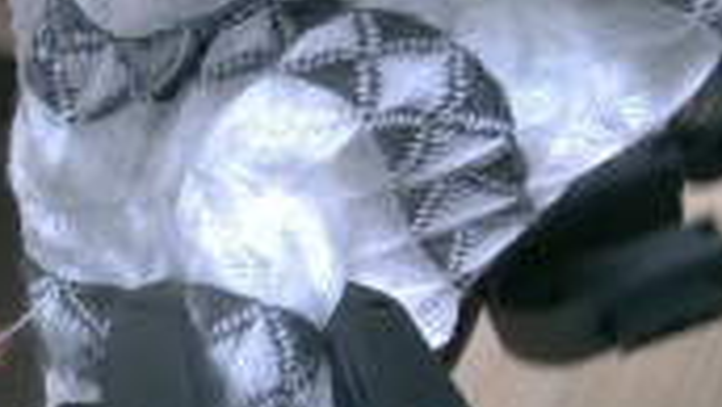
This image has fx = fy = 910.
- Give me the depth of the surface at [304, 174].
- 9.3 cm.
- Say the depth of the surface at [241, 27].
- 9.6 cm.
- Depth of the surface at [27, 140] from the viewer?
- 9.2 cm.
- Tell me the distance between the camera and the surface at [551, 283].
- 17.0 cm.
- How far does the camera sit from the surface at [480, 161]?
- 9.8 cm.
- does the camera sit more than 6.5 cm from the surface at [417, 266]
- Yes.
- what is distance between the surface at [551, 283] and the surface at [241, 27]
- 9.3 cm.
